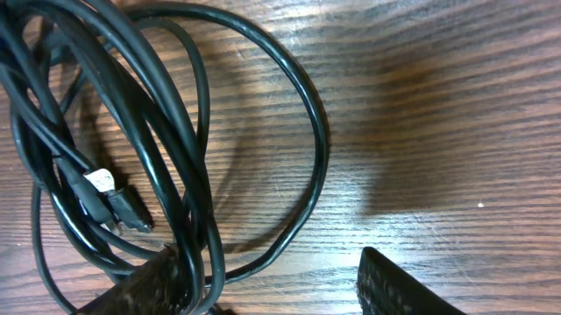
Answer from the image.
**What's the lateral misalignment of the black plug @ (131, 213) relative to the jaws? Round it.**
Probably 7 centimeters to the left.

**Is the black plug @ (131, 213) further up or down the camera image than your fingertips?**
The black plug @ (131, 213) is further up in the camera image.

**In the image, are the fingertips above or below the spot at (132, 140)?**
In the image, the fingertips are below the spot at (132, 140).

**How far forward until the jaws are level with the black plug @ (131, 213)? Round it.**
4 centimeters more.

